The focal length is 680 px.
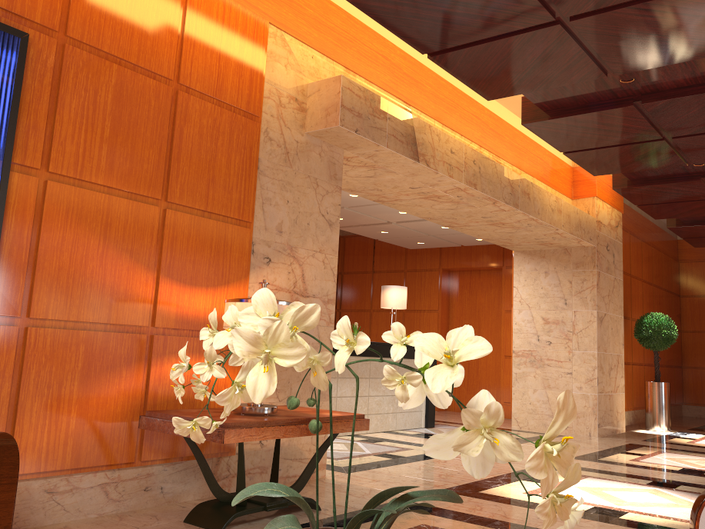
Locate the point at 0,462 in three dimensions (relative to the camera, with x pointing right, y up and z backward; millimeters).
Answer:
(-1406, -789, -2746)

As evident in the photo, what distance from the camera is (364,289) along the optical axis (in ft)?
46.7

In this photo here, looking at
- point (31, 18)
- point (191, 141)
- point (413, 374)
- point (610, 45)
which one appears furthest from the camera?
point (610, 45)

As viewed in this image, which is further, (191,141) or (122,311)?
(191,141)

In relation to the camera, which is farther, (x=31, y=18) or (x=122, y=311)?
(x=122, y=311)

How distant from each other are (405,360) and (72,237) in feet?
20.4

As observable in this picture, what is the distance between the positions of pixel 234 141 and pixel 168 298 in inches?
48.9

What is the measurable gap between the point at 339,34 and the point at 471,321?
8.16 meters

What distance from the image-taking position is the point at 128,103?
412 cm

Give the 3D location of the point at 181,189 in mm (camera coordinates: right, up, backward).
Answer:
(-1120, 490, -4424)

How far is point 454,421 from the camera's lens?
11.0 metres

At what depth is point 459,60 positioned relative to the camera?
5.25m

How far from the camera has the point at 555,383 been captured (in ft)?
33.5

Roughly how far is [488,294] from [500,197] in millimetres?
5576

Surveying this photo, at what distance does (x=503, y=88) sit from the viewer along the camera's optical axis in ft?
18.8

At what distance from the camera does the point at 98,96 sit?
3962 millimetres

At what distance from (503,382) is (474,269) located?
2198 millimetres

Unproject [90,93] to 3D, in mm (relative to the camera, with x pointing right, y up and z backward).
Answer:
(-1528, 996, -3920)

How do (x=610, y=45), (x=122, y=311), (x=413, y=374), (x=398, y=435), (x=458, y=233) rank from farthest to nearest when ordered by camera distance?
(x=458, y=233)
(x=398, y=435)
(x=610, y=45)
(x=122, y=311)
(x=413, y=374)

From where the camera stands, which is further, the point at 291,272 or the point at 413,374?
the point at 291,272

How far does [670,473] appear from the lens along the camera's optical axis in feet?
22.3

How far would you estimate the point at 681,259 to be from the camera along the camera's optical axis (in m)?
15.8

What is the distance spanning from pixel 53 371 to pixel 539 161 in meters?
7.36
